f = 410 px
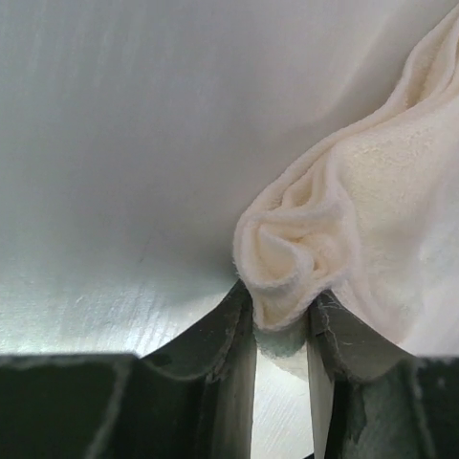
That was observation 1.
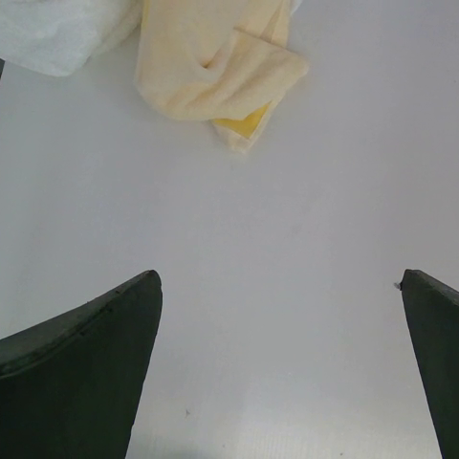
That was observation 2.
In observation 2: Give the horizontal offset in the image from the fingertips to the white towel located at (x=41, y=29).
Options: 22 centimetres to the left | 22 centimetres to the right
22 centimetres to the left
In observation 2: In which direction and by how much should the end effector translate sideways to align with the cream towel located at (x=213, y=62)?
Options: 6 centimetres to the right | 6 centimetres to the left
6 centimetres to the left
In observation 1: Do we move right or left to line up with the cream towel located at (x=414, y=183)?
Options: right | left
right
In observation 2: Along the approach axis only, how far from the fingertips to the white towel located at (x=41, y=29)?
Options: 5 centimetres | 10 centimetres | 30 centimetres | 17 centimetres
30 centimetres
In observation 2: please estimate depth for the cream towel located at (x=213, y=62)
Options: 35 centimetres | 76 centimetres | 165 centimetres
35 centimetres
